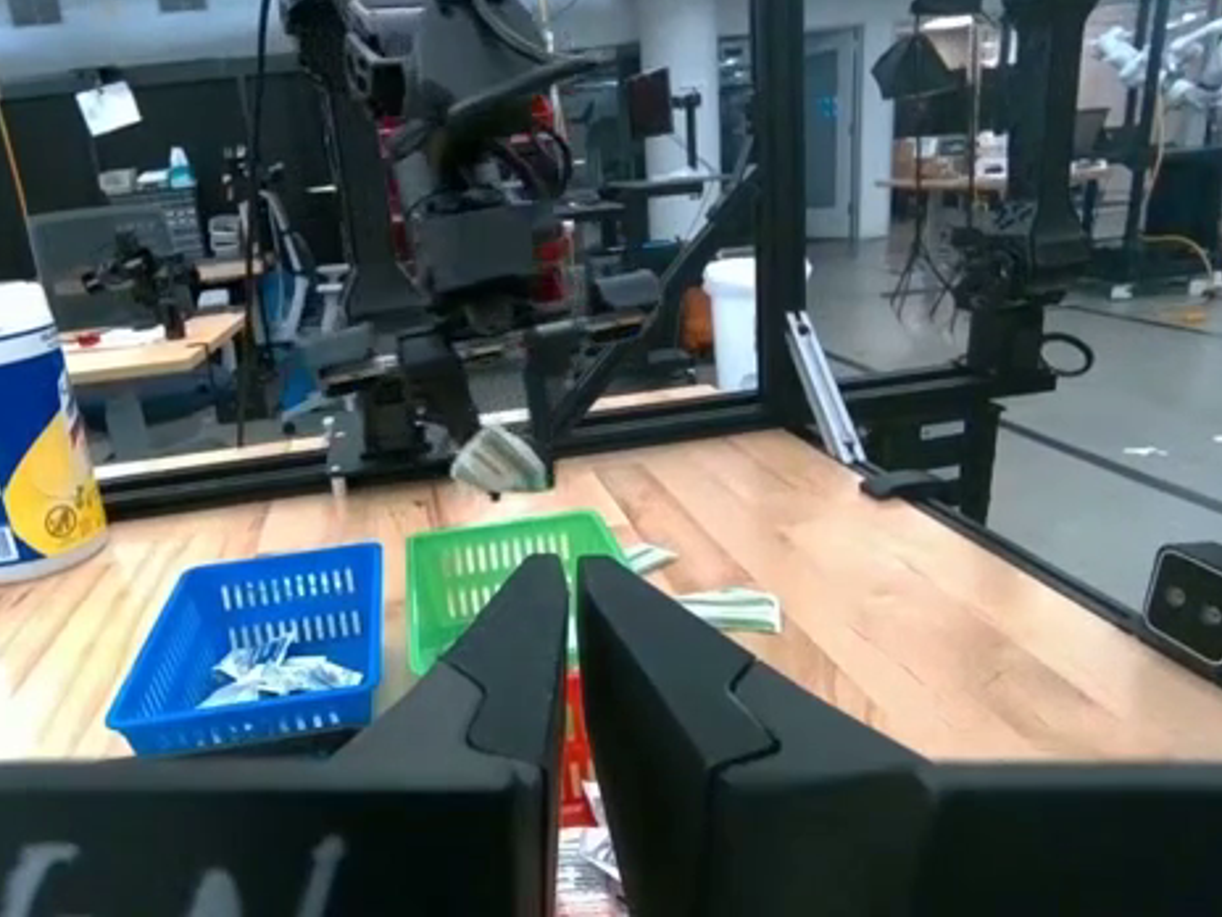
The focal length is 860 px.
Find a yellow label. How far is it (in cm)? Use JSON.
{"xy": [53, 494], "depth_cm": 60.4}
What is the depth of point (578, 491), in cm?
68.2
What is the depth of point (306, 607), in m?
0.477
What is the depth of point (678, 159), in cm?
362.3
